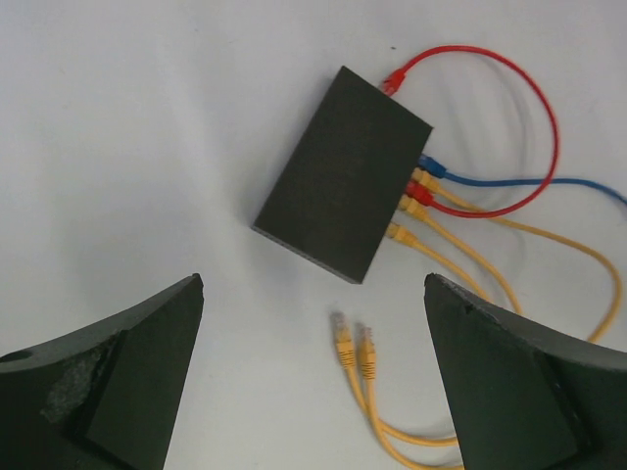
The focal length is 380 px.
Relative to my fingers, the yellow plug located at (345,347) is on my right.
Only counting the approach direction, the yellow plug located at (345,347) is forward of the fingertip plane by 5 centimetres.
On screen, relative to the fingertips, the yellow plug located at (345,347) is lower.
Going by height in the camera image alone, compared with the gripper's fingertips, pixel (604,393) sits lower.
